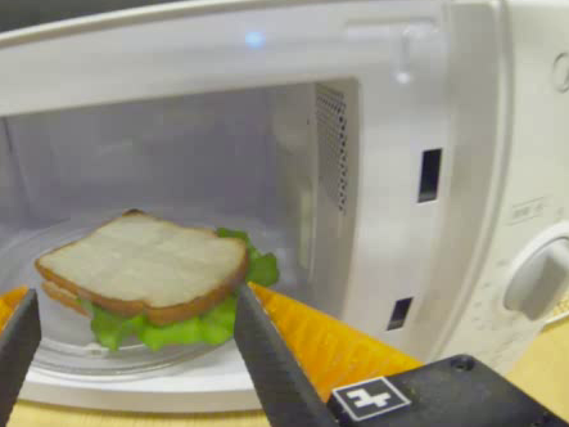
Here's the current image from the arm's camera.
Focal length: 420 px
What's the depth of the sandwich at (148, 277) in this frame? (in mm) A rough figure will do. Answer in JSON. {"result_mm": 262}
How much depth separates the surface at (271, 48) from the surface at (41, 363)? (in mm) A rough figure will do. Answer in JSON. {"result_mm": 97}
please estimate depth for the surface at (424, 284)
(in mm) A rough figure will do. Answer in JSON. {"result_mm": 192}
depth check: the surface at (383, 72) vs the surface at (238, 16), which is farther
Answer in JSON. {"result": "surface at (383, 72)"}
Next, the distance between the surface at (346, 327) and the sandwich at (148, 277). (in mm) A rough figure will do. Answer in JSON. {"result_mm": 172}
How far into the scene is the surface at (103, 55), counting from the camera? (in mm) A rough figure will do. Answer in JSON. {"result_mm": 118}
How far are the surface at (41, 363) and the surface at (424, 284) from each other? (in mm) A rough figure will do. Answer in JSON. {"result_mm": 235}
